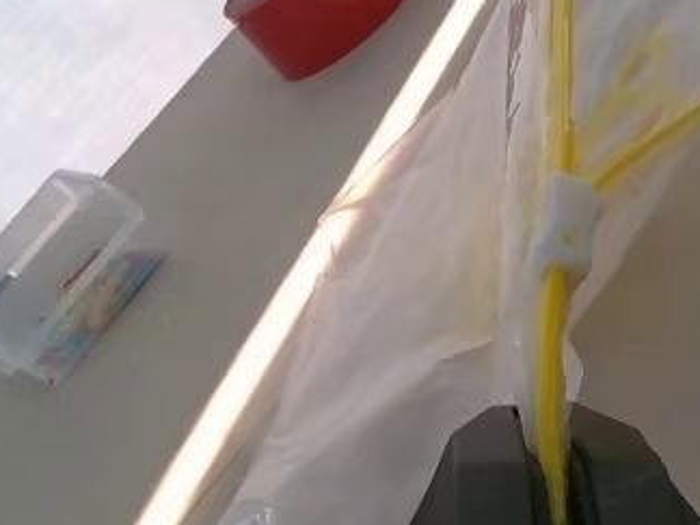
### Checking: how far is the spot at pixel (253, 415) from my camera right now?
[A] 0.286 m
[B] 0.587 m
A

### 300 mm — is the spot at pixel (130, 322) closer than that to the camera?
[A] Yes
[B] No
B

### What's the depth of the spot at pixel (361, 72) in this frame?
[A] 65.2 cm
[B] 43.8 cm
B

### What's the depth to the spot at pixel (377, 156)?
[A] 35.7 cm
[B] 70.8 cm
A

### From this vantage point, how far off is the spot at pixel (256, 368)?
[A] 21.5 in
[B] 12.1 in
B

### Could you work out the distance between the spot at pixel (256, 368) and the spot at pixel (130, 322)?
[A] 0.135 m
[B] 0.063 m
A

